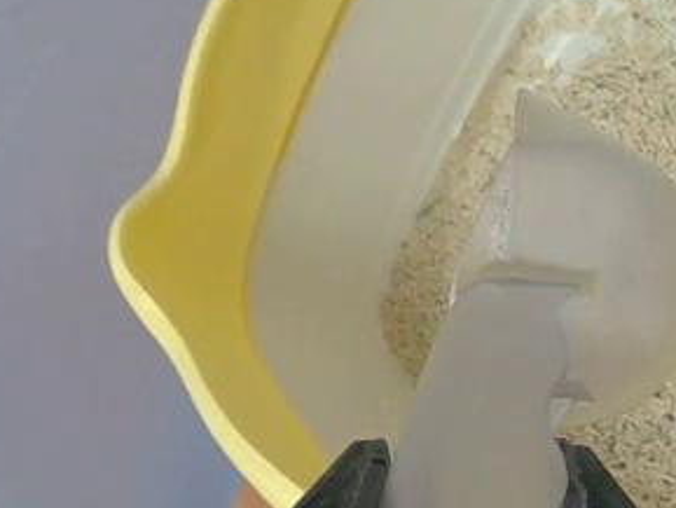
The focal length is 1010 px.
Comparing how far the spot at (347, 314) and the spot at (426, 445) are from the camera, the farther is the spot at (347, 314).
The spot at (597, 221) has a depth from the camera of 173 mm.
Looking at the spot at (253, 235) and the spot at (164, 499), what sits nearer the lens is the spot at (253, 235).
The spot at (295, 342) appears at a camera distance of 491 mm.
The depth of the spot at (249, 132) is 469 mm.
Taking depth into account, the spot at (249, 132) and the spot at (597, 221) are 311 mm apart.
